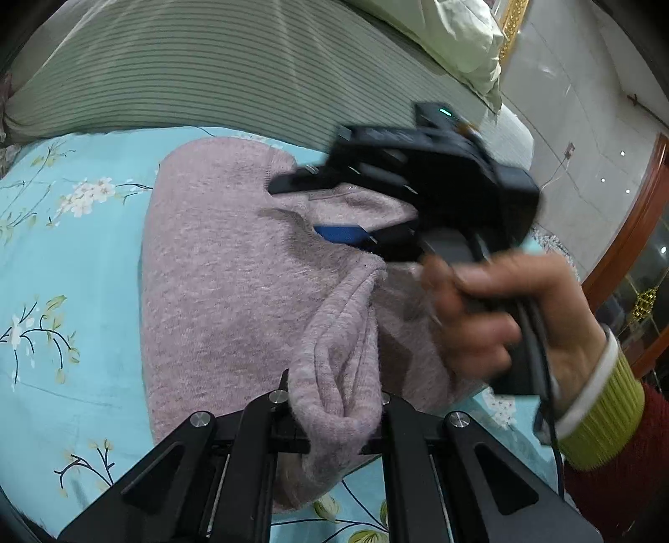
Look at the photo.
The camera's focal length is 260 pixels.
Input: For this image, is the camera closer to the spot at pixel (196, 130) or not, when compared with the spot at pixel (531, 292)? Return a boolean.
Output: False
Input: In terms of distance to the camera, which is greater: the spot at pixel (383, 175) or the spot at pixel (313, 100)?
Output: The spot at pixel (313, 100)
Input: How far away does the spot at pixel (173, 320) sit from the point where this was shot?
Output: 5.2in
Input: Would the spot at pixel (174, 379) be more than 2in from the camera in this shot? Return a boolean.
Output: True
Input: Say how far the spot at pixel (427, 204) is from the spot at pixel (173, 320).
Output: 6.8in
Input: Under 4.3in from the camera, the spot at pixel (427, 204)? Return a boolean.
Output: False
